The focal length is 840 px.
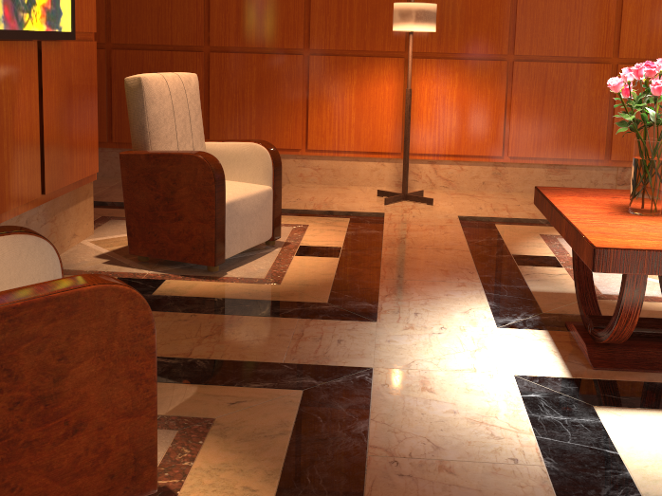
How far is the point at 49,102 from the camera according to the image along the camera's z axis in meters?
4.12

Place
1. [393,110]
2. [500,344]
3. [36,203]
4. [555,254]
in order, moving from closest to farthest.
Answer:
[500,344] → [36,203] → [555,254] → [393,110]

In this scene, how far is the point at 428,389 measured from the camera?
9.55 feet

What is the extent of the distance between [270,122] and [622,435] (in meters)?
4.59

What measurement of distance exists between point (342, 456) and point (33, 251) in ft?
3.49

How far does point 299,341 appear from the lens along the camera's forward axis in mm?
3320

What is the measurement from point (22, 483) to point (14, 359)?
288 millimetres

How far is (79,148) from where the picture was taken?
4553 mm

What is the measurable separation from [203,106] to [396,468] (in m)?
4.81

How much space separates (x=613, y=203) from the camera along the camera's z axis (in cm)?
343

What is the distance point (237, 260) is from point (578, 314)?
1763 mm

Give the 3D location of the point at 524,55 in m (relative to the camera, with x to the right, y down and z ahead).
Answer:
(1.51, -1.50, 6.43)

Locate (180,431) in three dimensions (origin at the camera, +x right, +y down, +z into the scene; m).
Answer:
(-0.45, 0.54, 2.56)

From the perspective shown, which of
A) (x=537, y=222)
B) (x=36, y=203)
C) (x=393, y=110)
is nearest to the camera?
(x=36, y=203)

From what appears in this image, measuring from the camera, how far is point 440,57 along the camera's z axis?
255 inches

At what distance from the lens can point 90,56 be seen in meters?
4.63

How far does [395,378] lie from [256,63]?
4159 millimetres

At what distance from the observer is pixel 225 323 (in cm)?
350

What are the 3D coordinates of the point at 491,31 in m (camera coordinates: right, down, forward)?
(1.25, -1.67, 6.39)

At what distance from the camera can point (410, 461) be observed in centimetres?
242

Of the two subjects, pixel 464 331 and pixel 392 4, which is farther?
pixel 392 4

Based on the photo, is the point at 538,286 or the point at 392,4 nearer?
the point at 538,286

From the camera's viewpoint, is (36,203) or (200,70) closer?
(36,203)
